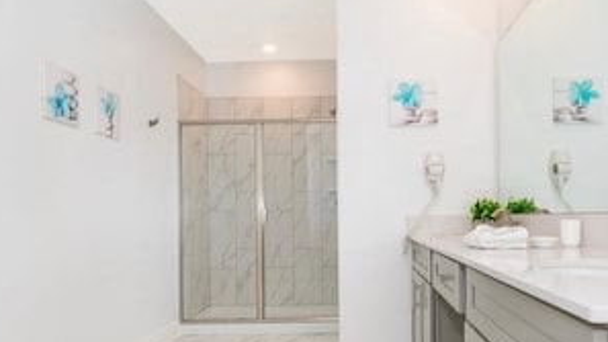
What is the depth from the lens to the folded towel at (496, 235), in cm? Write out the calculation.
Edges: (464, 235), (529, 238)
True size parallel to the image plane ≈ 25.6 cm
Size in pixels = √((529 − 464)² + (238 − 235)²) = 65 px
Focal length ≈ 540 px
Distance = focal length × true size ÷ size in pixels = 540 × 25.6 ÷ 65 = 212.7 cm
